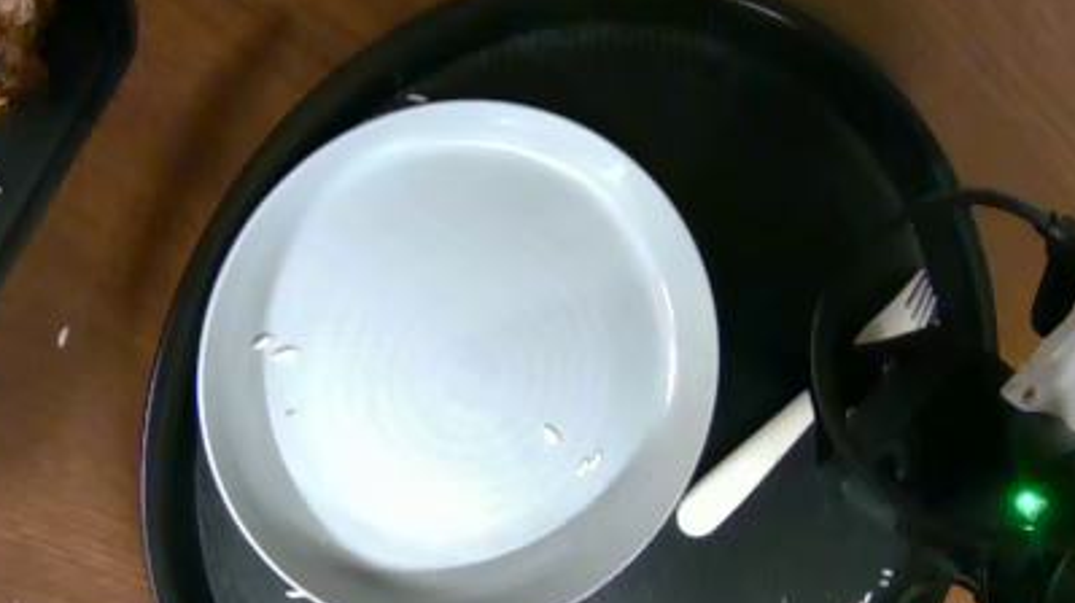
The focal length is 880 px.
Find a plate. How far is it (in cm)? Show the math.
Pixel: (453, 386)
Edge pixels: (198, 370), (715, 370)
Size in the image = 715 − 198 = 517 px
Physical size ≈ 18.9 cm
Depth = focal length × physical size / size in the image = 880 × 18.9 / 517 = 32.2 cm
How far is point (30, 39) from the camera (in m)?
0.234
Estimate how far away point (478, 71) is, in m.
0.295
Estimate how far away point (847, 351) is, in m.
0.380
